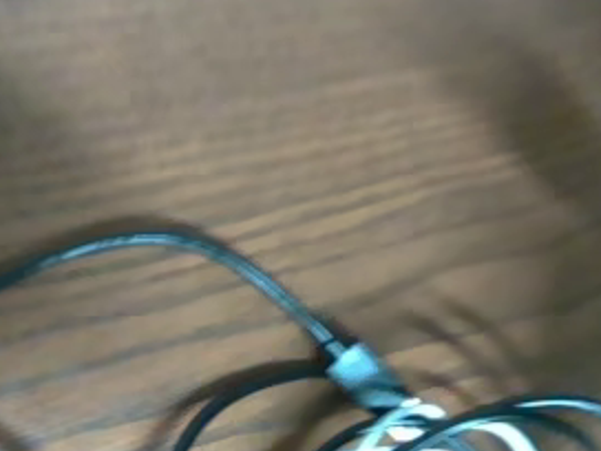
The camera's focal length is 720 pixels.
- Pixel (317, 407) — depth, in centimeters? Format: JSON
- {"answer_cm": 22.5}
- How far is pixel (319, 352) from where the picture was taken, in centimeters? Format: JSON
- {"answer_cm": 23.0}
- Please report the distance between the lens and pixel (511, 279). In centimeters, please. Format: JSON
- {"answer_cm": 28.0}
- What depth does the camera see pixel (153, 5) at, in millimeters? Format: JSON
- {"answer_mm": 233}
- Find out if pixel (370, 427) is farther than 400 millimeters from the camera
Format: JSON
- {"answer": false}
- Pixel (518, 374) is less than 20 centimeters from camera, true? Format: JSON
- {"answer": false}
